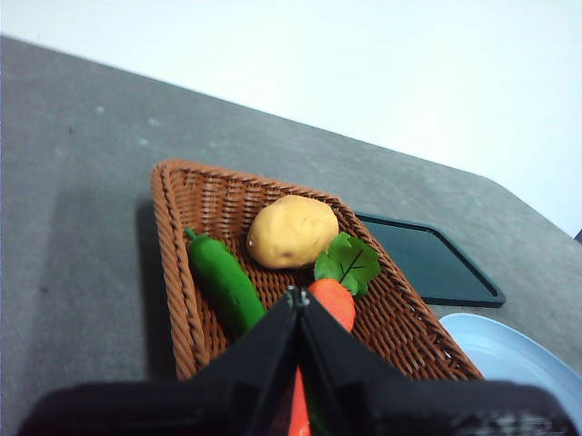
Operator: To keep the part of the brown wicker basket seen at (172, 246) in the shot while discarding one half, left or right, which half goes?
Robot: Right
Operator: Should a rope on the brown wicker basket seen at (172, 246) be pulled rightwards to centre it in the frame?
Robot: Yes
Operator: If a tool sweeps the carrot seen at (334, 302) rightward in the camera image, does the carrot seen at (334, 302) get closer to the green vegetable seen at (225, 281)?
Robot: No
